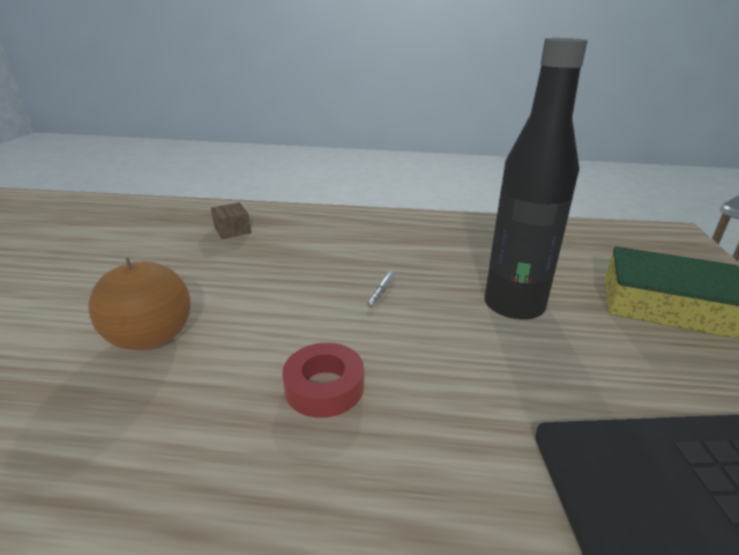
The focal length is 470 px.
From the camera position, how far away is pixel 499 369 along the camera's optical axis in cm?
37.3

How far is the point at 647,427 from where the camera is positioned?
0.307 m

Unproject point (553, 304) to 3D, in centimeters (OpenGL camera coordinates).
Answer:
(18.1, -2.7, -45.1)

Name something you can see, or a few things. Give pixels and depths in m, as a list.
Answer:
- block (231, 220): 0.566 m
- sponge (680, 291): 0.400 m
- bottle (537, 190): 0.366 m

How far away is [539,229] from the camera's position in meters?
0.382

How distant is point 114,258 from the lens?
0.532 metres

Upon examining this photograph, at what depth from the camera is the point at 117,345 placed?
0.372m

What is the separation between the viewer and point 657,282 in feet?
1.349

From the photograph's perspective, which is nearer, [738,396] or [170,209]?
[738,396]

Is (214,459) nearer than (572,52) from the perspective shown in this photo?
Yes

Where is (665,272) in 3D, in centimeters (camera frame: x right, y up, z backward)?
(27.7, 0.5, -42.7)

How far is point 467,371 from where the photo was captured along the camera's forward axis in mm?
371

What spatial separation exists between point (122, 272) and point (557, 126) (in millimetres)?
354

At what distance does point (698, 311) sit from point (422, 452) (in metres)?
0.287

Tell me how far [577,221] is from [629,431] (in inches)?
14.79

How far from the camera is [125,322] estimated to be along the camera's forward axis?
35.7 cm

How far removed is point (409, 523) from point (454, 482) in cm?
3.9

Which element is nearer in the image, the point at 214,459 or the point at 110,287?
the point at 214,459
